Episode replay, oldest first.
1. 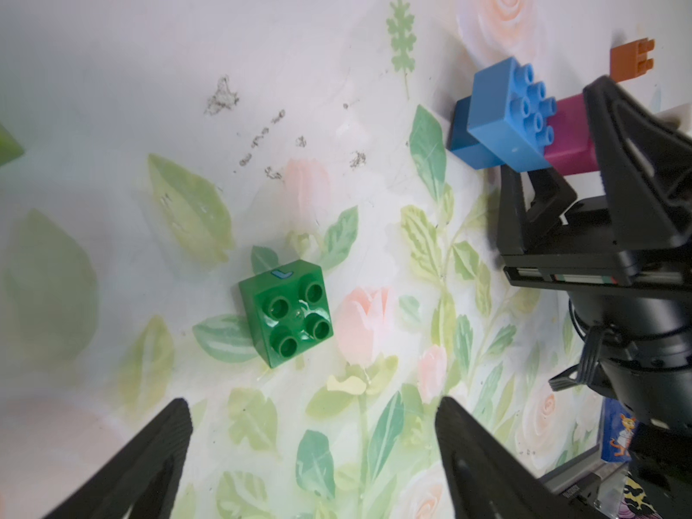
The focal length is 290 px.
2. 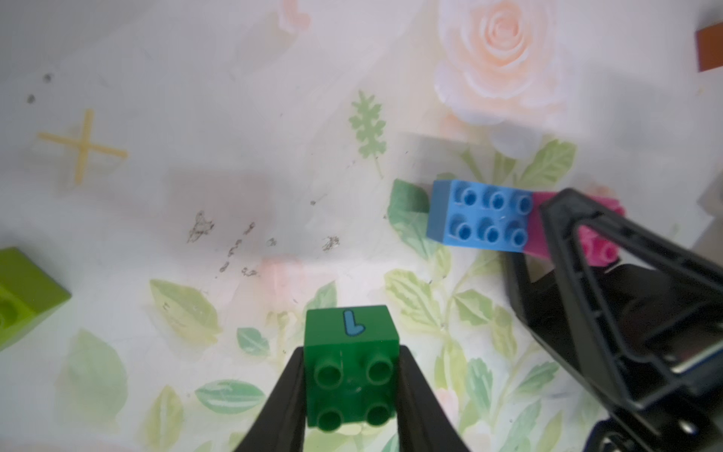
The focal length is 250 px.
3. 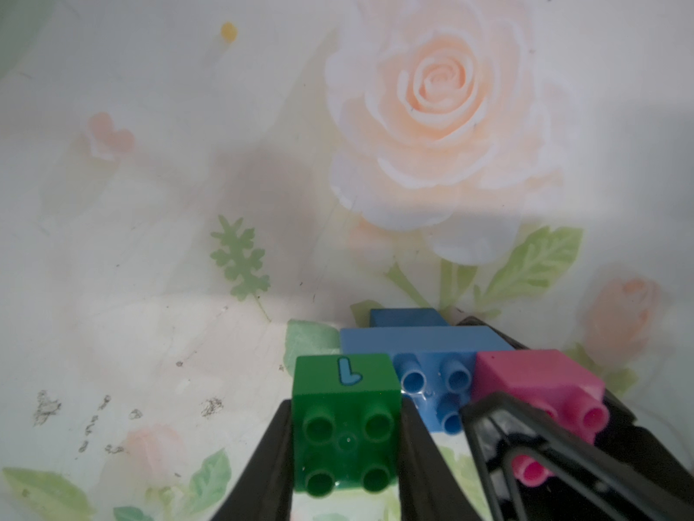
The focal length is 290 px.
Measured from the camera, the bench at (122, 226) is 126 mm away.
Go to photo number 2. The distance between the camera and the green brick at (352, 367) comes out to 78 mm.
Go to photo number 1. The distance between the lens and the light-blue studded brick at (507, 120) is 154 mm.
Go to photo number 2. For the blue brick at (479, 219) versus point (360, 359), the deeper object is the blue brick at (479, 219).
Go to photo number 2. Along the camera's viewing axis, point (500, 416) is 204 mm out.
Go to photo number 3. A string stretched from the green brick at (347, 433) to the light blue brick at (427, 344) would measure 47 mm.
